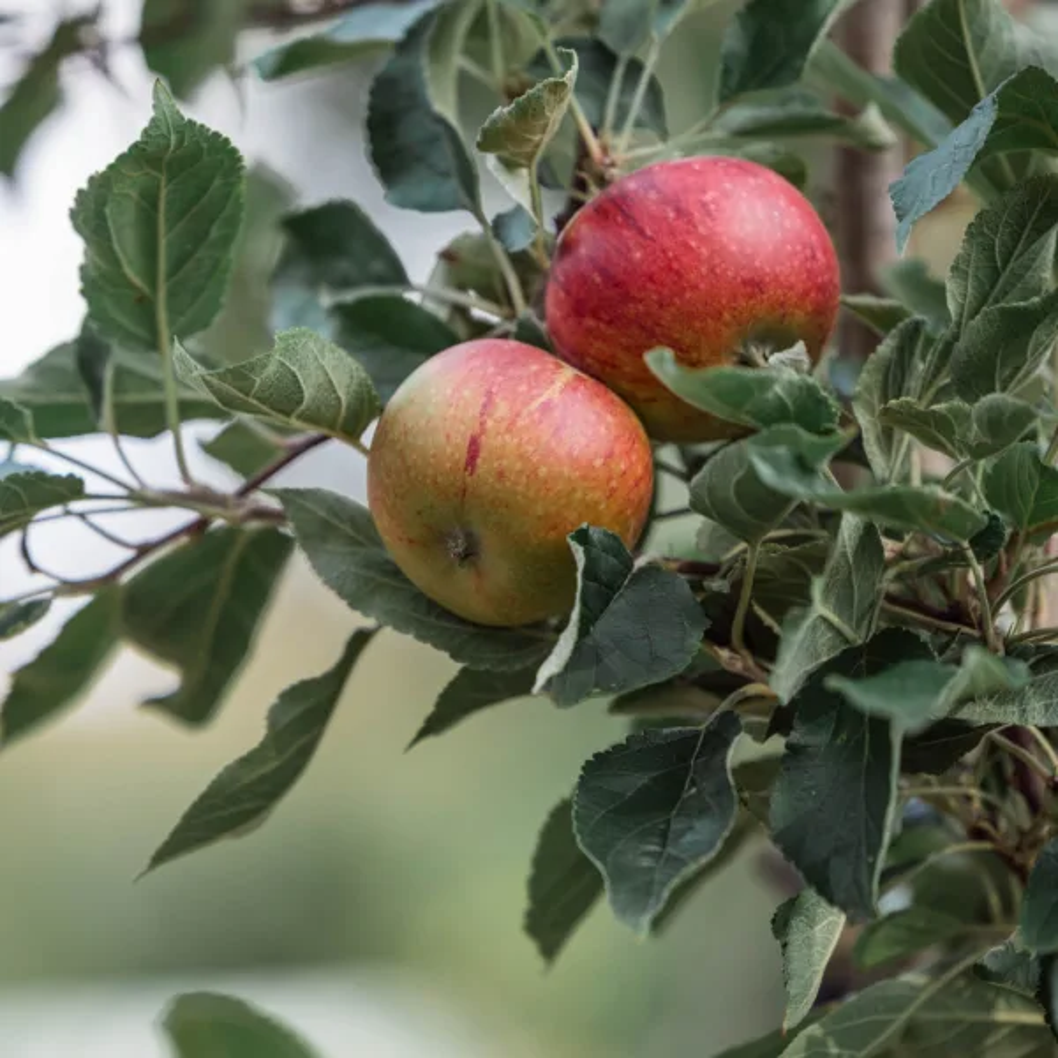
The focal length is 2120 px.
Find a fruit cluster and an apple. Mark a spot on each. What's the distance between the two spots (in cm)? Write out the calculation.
Fruit cluster: pixel (602, 394), depth: about 52.7 cm
Apple: pixel (692, 281), depth: about 52.7 cm
Difference across the image: about 3.6 cm
Depth difference = 52.7 - 52.7 = 0.0 cm
Total distance = sqrt(difference across the image^2 + depth difference^2) = sqrt(3.6^2 + 0.0^2) = 3.6 cm
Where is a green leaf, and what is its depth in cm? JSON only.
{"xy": [838, 782], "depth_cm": 46.5}
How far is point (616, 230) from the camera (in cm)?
53.5
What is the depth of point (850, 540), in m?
0.483
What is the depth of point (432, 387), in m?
0.520
